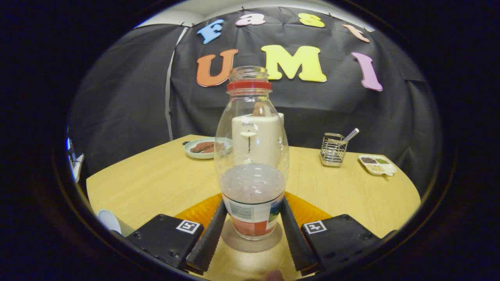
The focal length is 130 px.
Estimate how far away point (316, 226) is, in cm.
6.2
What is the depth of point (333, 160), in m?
0.332
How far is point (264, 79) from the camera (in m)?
0.087
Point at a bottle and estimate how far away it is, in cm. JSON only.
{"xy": [250, 155], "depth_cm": 8.6}
